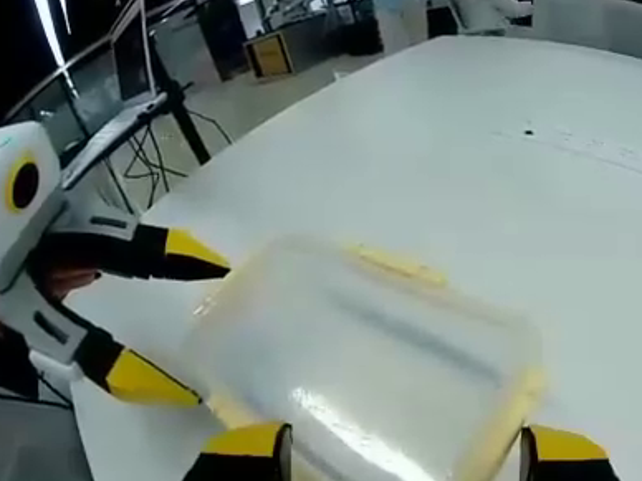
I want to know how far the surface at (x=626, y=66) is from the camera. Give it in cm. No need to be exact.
Looks like 46 cm.
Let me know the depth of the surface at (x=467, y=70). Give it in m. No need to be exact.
Roughly 0.59 m.
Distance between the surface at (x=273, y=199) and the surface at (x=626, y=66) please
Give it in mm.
Around 770 mm, point to point.
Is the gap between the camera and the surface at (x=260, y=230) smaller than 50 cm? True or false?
True.
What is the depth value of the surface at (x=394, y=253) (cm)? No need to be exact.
I'd say 27 cm.
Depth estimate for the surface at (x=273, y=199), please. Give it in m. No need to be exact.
Roughly 0.41 m from the viewpoint.
